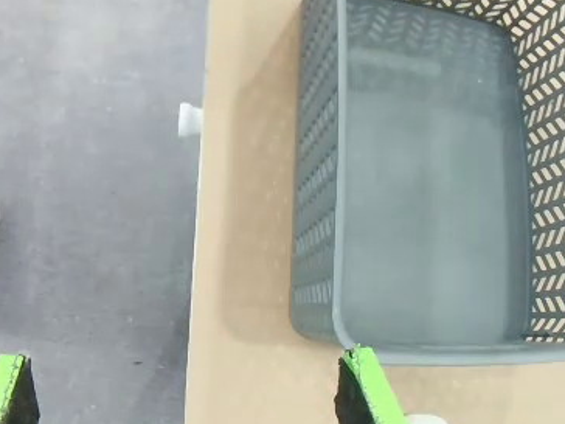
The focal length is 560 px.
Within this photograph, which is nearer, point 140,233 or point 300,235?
point 300,235

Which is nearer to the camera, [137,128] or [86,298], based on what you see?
[86,298]

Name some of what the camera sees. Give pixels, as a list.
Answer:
- basket [467,353]

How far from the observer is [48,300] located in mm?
1145

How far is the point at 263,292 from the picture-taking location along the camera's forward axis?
1.268ft

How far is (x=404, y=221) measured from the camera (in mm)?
417

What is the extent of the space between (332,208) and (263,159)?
0.414 ft

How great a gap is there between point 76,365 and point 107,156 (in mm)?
479

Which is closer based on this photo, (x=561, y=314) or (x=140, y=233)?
(x=561, y=314)

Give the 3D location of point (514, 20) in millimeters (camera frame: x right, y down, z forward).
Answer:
(213, -169, 461)

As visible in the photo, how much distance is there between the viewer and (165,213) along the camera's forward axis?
1.244 m

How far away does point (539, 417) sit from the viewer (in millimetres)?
421

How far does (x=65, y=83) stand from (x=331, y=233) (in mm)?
1153

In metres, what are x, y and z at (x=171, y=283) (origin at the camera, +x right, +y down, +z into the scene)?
(-0.242, 0.158, 1.217)

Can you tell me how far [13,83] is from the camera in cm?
122.4

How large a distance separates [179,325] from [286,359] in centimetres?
86.5

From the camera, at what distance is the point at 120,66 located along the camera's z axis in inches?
50.84

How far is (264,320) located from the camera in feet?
1.256
